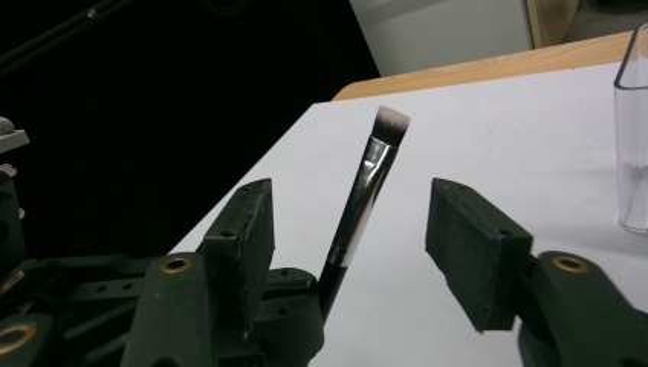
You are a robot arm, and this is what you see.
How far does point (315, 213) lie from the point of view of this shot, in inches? 14.7 inches
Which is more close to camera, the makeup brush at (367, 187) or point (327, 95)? The makeup brush at (367, 187)
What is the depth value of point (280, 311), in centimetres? 10.2 centimetres
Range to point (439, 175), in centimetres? 31.8 centimetres
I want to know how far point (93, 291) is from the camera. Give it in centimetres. 12.0 centimetres
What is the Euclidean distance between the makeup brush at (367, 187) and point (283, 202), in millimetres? 338 millimetres
